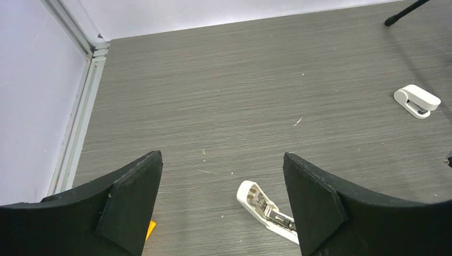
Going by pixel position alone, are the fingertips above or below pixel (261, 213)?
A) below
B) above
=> B
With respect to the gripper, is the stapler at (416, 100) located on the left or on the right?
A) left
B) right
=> B
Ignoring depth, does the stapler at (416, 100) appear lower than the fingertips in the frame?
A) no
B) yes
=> A
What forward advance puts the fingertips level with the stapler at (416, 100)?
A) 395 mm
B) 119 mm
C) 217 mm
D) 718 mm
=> C
